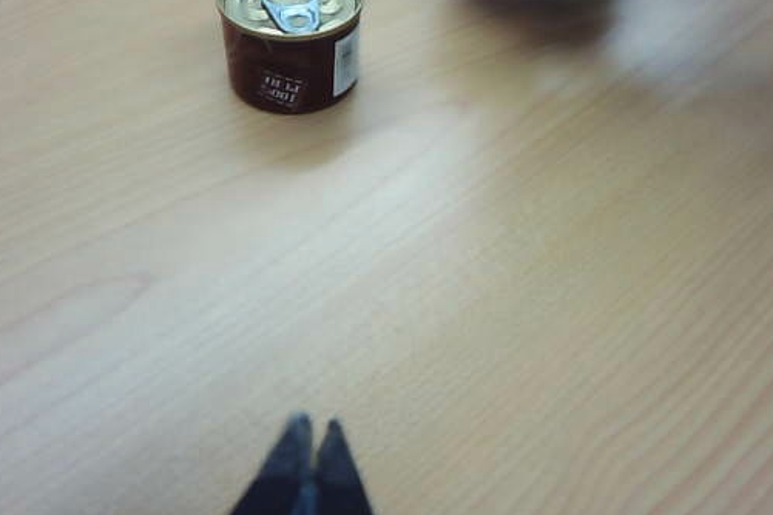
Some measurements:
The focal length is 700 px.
Q1. Before grasping the short dark-labelled tin can at pixel (287,33), what lateral and vertical alignment move is needed?
A. right: 3 cm; up: 0 cm
B. left: 3 cm; up: 0 cm
A1. B

Q2. How far should I advance the hand so its fingertips are level with the short dark-labelled tin can at pixel (287,33)?
A. 9 cm
B. 71 cm
C. 35 cm
D. 17 cm
A2. D

